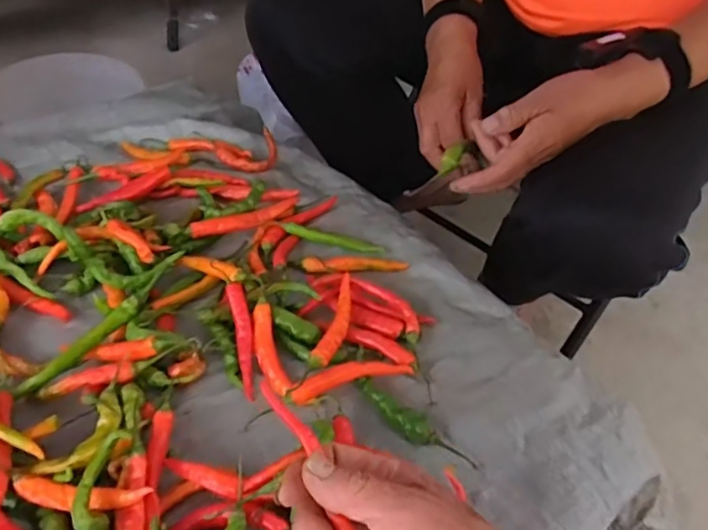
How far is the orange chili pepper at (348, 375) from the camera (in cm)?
48.1
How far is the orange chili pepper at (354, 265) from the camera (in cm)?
59.0
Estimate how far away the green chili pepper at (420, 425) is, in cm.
45.1
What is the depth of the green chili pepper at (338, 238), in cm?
62.1
